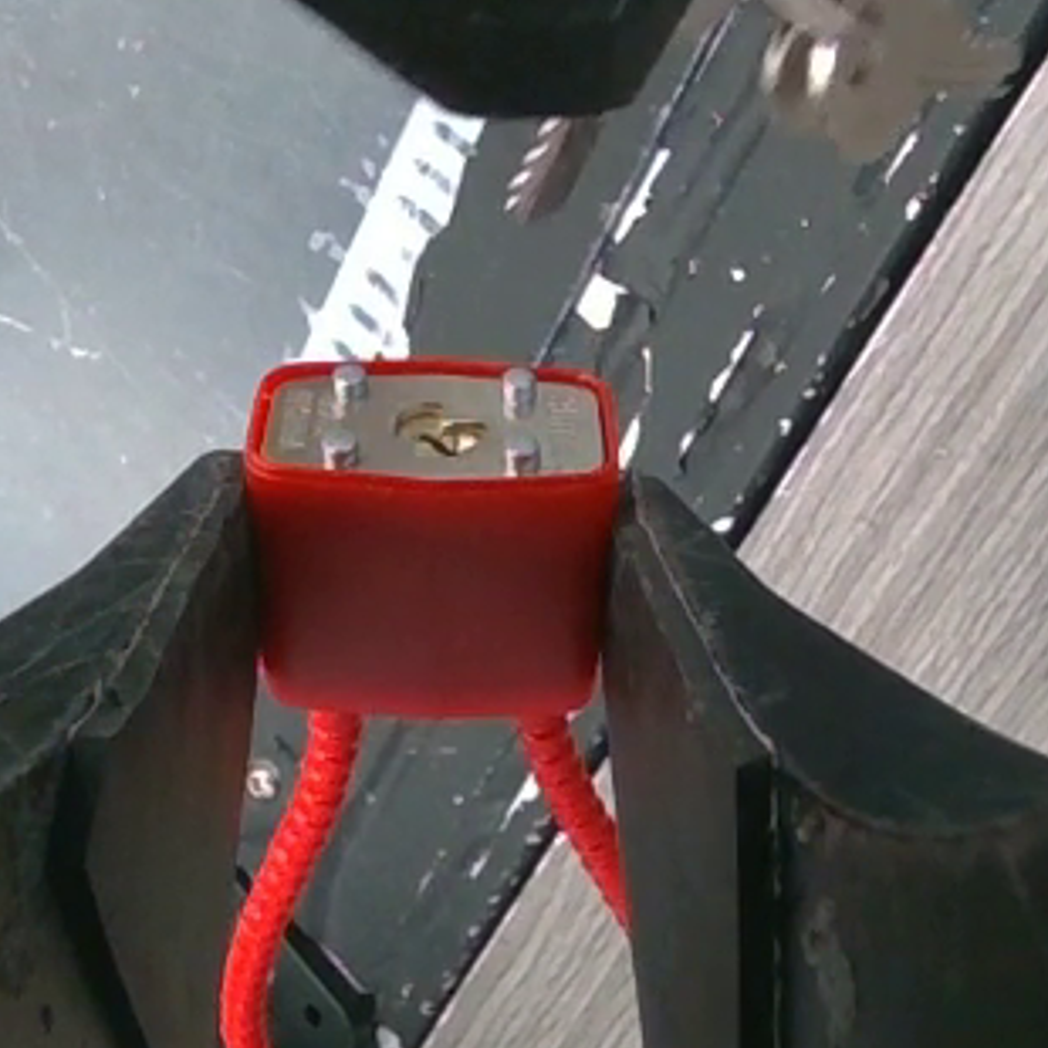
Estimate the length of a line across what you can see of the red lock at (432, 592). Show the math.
Actual size ≈ 3.4 cm
Endpoints: (432, 360), (432, 718)
Size in the image = 718 − 360 = 358 px
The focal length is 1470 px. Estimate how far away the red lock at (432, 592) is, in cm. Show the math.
Distance = focal length × actual size ÷ size in the image = 1470 × 3.4 ÷ 358 = 14.0 cm
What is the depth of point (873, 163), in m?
0.302
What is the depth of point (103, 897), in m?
0.076
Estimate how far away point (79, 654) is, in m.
0.094
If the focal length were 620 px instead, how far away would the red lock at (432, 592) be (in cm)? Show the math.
Distance = focal length × actual size ÷ size in the image = 620 × 3.4 ÷ 358 = 5.9 cm
